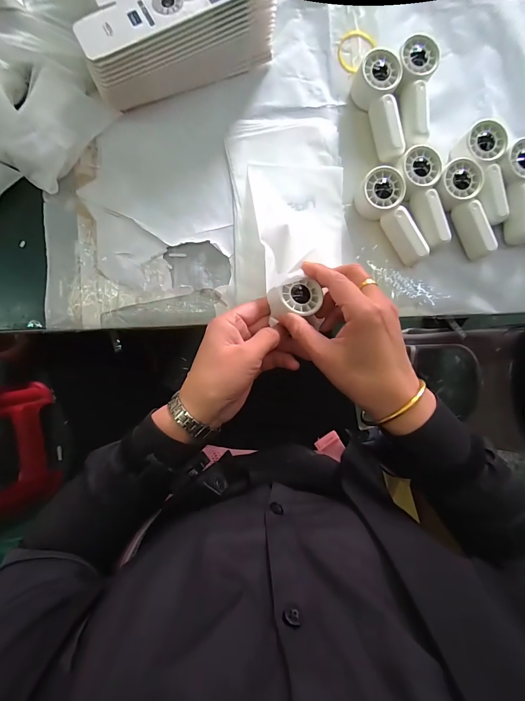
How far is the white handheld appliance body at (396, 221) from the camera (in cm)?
36.0
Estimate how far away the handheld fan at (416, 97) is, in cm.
36.8
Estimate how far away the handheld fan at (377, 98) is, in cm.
36.8
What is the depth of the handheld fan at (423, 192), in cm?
36.6
